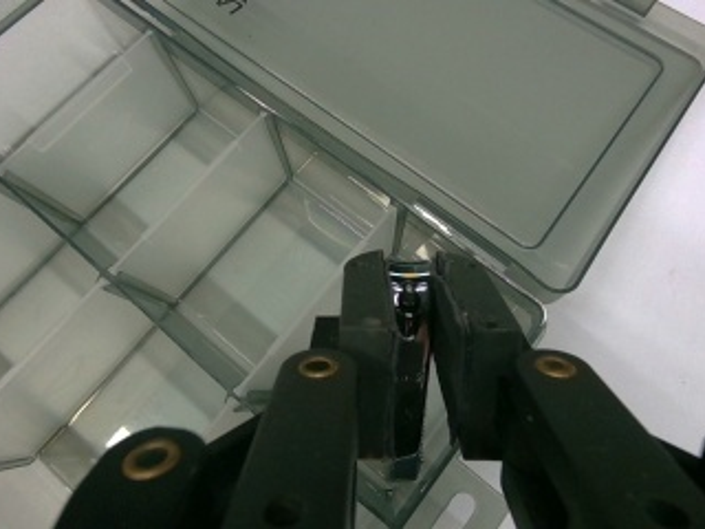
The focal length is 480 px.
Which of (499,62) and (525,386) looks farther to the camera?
(499,62)

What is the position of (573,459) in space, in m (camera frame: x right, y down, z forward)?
(0.023, 0.021, 0.049)

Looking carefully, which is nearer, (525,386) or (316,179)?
(525,386)

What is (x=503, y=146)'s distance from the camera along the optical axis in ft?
0.56

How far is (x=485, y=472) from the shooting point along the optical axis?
0.11 meters

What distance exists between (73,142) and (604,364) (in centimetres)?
18.4

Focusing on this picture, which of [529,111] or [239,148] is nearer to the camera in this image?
[239,148]

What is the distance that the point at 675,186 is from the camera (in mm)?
169

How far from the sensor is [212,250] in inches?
6.45

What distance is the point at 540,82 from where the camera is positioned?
179mm

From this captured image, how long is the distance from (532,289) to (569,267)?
0.02m

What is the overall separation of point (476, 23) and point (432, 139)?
0.06 meters

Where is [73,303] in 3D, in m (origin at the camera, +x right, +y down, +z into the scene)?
(-0.097, 0.013, 0.170)

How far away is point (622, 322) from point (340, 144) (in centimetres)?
11.0

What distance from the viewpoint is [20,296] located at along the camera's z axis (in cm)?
17.1

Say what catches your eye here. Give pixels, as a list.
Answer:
- clear lid (454,100)

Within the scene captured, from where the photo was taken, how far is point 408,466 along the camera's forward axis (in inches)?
3.91

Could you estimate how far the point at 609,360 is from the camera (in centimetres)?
15.4
